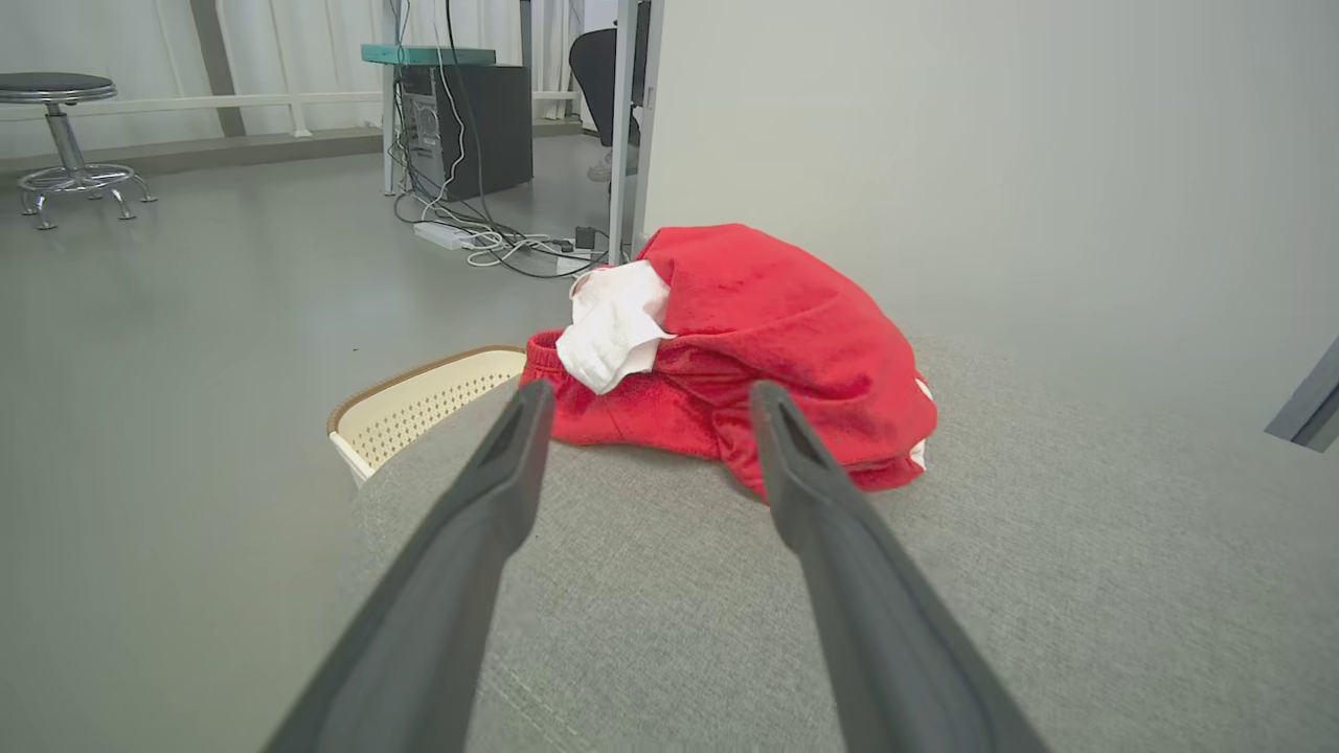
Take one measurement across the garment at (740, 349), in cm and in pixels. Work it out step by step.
Real span ≈ 12.9 cm
Edges: (711, 458), (771, 238)
Span in the image = √((771 − 711)² + (458 − 238)²) = 228 px
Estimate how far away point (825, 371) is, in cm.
23.5
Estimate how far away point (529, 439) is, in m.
0.087
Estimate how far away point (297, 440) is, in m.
0.827
